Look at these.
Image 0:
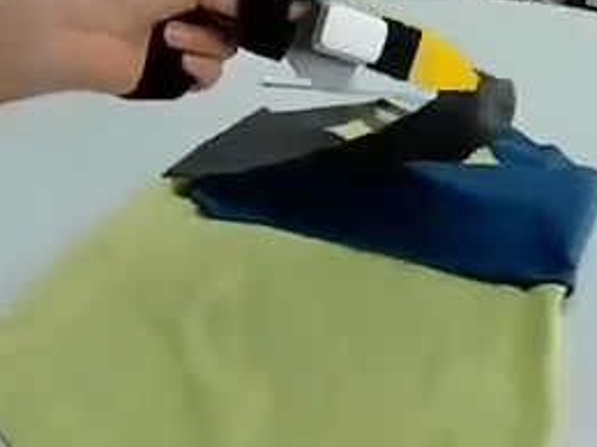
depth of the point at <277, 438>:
20.8 cm
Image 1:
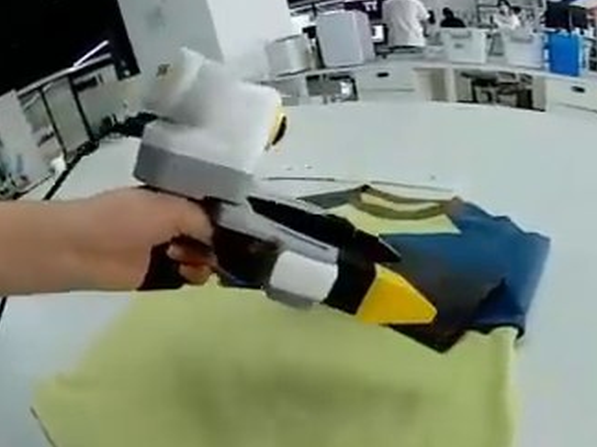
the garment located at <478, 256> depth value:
31.7 cm
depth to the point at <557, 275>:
28.5 cm
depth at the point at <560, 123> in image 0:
42.0 cm
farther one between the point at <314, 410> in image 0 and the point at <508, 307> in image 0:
the point at <508, 307> in image 0
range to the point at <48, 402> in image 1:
26.4 cm
